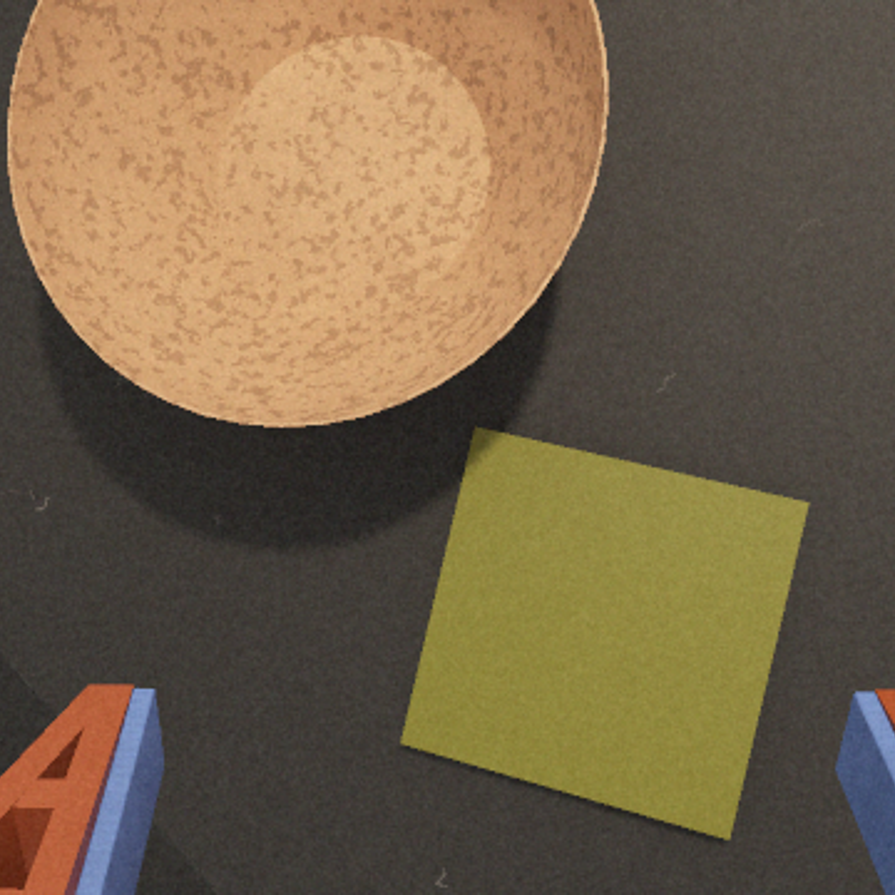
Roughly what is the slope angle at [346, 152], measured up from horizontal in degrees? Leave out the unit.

0

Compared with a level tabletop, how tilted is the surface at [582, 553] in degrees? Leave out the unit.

0

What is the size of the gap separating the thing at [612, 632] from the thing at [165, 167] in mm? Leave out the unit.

35

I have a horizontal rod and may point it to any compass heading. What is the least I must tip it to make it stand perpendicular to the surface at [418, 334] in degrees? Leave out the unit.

39

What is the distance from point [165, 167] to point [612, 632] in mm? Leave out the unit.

203

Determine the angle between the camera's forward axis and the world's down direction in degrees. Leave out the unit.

11

